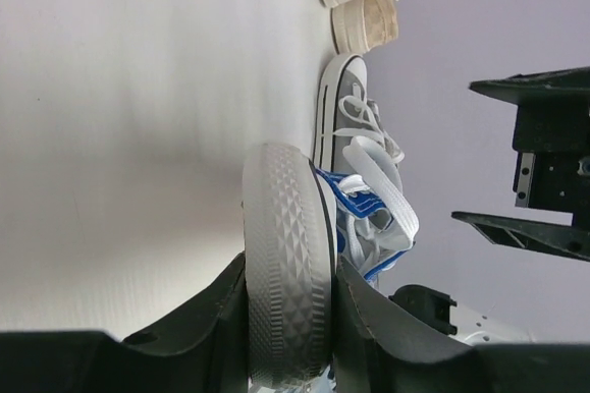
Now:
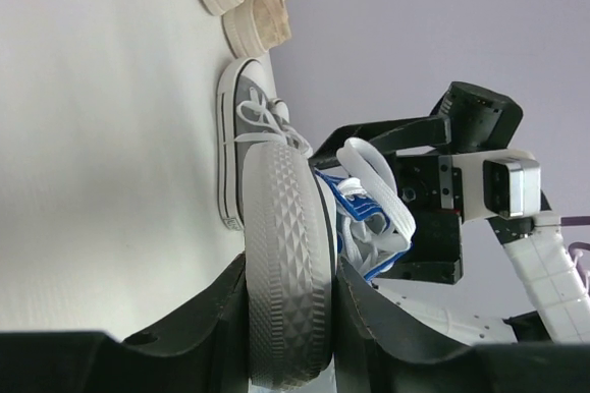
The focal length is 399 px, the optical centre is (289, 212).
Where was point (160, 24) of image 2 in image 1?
[284, 8]
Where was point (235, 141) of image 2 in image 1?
[334, 134]
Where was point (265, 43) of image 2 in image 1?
[370, 41]
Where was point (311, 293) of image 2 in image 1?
moved
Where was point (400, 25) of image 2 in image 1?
[505, 39]
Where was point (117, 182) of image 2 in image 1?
[235, 156]
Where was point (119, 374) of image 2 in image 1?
on the gripper
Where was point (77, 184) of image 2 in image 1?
[205, 152]
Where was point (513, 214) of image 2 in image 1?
out of view
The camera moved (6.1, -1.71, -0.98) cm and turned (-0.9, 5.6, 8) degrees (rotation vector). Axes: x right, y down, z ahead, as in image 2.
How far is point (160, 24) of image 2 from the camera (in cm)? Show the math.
Same point in image 1: (284, 8)
Lens distortion: small
Without the rotation = (284, 8) rotated by (0.9, -5.6, -8) degrees = (215, 4)
Disparity in x = 215 - 160 = 55 px
Pixels from centre = 215 - 289 = -74 px
Depth = (focal length * move right - pixels from centre * move ahead) / disparity = (399 * 6.1 - (-74) * (-0.98)) / 55 = (2433.9 - 72.52) / 55 = 2361.38 / 55 = 42.9 cm
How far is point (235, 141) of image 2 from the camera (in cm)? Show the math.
Same point in image 1: (334, 134)
Lens distortion: small
Without the rotation = (334, 134) rotated by (0.9, -5.6, -8) degrees = (283, 125)
Disparity in x = 283 - 235 = 48 px
Pixels from centre = 283 - 289 = -6 px
Depth = (focal length * move right - pixels from centre * move ahead) / disparity = (399 * 6.1 - (-6) * (-0.98)) / 48 = (2433.9 - 5.88) / 48 = 2428.02 / 48 = 50.6 cm
